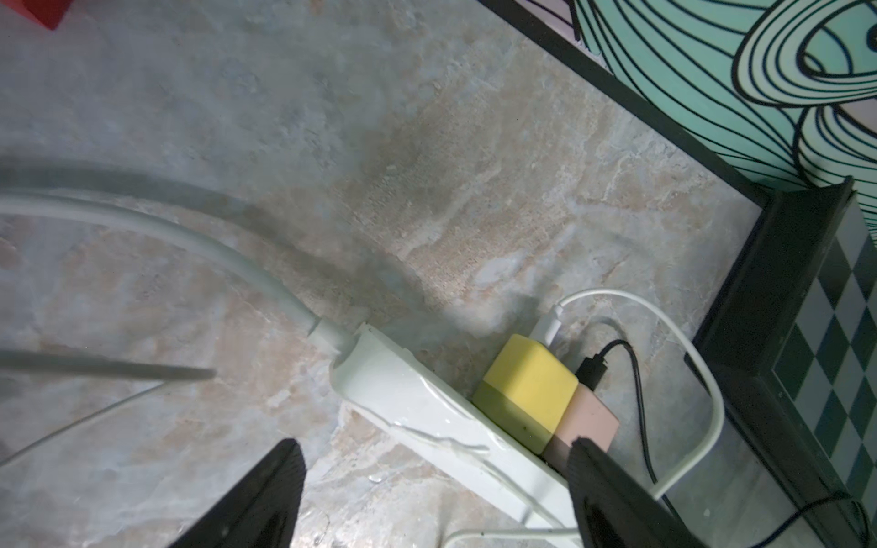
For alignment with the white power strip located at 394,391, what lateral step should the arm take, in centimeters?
Left by 1.5 cm.
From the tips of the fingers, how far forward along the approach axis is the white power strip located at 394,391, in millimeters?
Roughly 27 mm.
